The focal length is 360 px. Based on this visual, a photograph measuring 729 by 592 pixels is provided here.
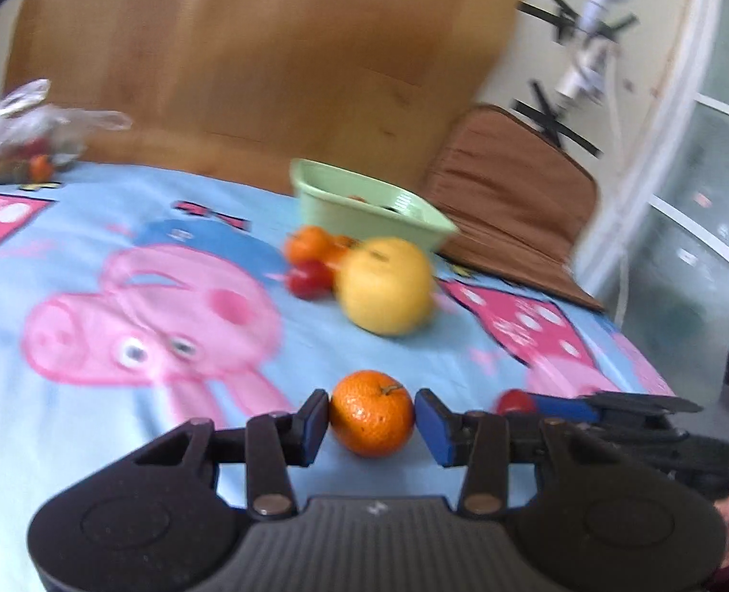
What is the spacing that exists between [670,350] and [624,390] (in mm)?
322

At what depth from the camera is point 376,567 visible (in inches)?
1.61

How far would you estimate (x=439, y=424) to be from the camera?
0.383 ft

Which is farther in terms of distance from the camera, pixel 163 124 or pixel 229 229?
pixel 163 124

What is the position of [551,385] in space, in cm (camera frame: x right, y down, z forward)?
(15.8, 7.4, 26.4)

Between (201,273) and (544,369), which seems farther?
(544,369)

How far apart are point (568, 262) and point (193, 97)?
0.718m

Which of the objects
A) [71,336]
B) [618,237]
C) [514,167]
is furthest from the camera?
[618,237]

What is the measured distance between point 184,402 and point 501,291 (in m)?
0.365

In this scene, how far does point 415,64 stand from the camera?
402 mm

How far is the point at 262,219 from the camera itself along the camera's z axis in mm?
341

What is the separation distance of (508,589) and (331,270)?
228 millimetres

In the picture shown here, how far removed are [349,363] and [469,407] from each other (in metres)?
0.082

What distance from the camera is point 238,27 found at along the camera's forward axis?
33.5 centimetres

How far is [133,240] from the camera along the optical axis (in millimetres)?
231

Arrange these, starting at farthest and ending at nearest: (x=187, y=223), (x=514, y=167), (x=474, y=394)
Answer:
(x=514, y=167) > (x=187, y=223) > (x=474, y=394)

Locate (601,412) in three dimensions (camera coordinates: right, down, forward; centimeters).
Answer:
(15.9, 7.6, 19.1)

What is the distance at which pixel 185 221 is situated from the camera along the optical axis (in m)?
0.283

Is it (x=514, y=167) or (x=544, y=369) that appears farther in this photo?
(x=514, y=167)

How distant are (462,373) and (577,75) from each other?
1.706 ft

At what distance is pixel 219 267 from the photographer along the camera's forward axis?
24.3 centimetres

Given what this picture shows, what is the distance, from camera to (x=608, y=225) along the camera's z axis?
2.009 ft

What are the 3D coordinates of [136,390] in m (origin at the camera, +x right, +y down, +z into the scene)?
(-0.106, 0.042, 0.137)
